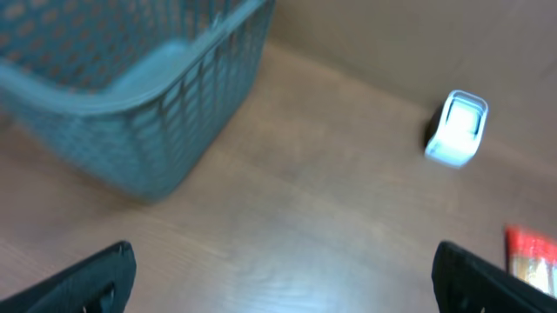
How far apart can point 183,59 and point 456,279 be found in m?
0.256

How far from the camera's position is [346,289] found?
0.440 m

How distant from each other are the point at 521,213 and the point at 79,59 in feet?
2.902

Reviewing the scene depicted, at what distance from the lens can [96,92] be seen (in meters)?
0.505

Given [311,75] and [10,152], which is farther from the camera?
[311,75]

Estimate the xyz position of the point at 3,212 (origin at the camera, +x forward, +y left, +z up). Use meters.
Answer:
(0.410, 0.404, -0.081)

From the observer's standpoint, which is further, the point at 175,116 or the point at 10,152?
the point at 10,152

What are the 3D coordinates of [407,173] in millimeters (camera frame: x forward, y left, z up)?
(593, -268, -34)

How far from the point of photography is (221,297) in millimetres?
403

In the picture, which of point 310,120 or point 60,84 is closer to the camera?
point 60,84

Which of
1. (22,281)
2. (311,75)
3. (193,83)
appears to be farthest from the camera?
(311,75)

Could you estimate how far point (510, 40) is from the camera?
55.5cm

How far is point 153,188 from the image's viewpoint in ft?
1.327

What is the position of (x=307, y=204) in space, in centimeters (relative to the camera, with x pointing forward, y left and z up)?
(51.0, -4.9, -8.5)

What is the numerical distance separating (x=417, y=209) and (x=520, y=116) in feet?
1.204

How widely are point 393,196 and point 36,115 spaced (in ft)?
1.809

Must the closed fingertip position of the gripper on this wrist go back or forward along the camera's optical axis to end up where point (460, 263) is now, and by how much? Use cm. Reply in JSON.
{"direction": "back", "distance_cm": 1.9}

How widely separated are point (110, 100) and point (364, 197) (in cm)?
45.1

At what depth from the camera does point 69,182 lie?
17.78 inches

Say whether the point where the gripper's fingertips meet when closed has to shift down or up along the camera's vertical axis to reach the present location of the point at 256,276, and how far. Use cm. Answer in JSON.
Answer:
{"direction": "down", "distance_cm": 14.7}

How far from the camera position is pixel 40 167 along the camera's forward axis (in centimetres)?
45.6

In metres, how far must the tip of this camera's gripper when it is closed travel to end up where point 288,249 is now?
0.382

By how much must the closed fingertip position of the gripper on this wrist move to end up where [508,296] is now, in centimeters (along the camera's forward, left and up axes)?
(-3.4, -5.1, 0.3)

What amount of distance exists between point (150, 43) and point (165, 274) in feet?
1.502

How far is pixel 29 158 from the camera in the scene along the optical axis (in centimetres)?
46.0

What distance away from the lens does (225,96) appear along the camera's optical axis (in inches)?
17.74

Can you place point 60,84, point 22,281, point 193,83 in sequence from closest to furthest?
point 193,83 < point 22,281 < point 60,84
